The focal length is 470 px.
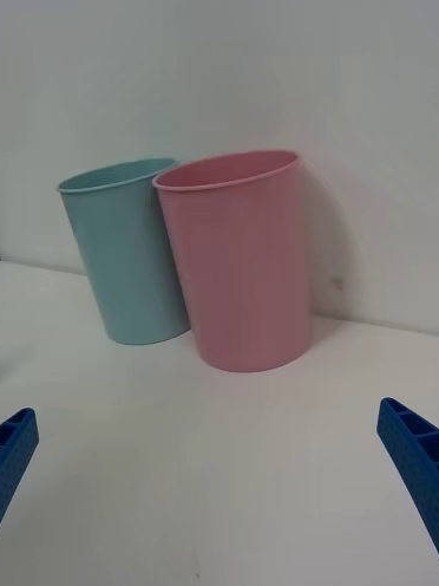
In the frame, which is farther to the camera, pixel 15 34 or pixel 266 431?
pixel 15 34

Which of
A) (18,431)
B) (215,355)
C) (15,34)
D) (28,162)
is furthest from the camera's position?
(28,162)

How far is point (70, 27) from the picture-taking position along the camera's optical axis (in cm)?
65.1

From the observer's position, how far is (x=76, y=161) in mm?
766

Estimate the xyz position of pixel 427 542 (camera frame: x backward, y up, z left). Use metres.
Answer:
(-0.321, -0.171, -0.142)

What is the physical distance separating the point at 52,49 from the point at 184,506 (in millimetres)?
667

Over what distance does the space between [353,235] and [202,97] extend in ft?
0.837

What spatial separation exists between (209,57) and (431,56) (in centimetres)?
25.1

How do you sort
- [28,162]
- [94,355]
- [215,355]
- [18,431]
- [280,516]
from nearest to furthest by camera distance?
[18,431] < [280,516] < [215,355] < [94,355] < [28,162]

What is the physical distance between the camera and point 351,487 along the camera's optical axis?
0.372 metres

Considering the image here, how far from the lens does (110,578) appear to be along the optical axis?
33.4 cm

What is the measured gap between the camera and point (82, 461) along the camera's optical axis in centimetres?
44.7

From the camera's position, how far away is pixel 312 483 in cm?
38.1

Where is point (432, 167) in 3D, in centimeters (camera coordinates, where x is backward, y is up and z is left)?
(-46.7, 12.6, -21.3)

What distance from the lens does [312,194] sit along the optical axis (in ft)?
1.821

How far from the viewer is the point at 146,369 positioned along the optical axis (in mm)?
577

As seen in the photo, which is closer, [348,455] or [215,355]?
[348,455]

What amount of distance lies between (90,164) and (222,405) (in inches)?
18.45

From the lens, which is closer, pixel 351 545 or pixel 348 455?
pixel 351 545

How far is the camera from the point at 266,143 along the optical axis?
21.96 inches

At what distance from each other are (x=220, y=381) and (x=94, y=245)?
0.224 metres

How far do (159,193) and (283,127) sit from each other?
172 millimetres

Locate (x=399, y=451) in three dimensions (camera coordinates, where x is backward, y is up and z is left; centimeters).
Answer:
(-13.6, -4.6, -5.2)
